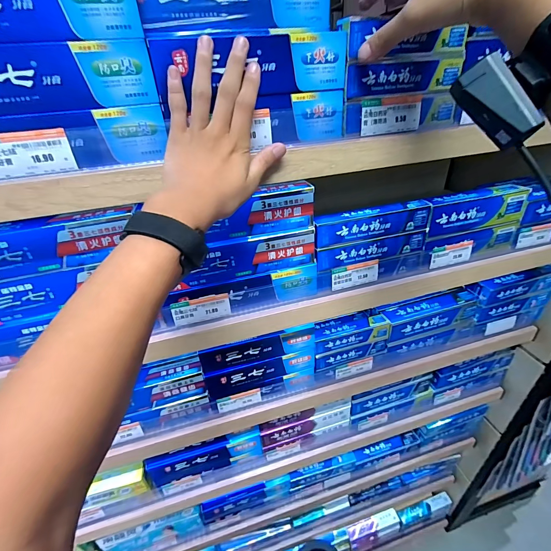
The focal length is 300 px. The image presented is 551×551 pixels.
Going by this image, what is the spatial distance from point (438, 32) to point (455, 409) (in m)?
0.873

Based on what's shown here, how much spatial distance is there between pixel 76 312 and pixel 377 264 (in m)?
0.413

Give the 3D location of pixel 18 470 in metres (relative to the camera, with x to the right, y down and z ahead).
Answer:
(-0.120, 0.091, 0.141)

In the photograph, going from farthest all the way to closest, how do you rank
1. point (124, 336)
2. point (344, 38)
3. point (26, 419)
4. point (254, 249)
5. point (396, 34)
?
point (254, 249) > point (344, 38) > point (396, 34) > point (124, 336) > point (26, 419)

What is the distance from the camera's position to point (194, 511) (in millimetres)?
745

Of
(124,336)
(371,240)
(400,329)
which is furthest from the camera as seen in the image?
(400,329)

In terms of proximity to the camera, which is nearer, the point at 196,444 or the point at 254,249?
the point at 254,249

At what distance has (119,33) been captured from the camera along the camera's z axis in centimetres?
26.7

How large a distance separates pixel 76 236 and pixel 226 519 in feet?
2.737

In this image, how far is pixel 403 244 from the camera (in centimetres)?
48.1

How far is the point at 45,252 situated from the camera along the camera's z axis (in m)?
0.347

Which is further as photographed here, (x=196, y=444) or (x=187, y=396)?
(x=196, y=444)

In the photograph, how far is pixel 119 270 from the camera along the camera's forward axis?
0.213 metres

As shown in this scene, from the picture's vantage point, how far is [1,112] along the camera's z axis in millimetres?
271

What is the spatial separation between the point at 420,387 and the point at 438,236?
1.473 feet

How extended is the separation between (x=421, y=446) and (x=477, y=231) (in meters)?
0.756

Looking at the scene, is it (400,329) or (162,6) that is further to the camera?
(400,329)

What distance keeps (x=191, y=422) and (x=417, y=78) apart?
2.056ft

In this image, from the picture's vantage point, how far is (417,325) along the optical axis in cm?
61.1

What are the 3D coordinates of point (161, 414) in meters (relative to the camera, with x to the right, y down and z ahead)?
(-0.197, 0.241, 0.525)

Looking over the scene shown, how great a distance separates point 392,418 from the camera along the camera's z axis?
0.774 m

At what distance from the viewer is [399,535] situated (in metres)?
1.192

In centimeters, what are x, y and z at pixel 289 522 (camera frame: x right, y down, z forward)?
(4.5, 80.3, 98.2)
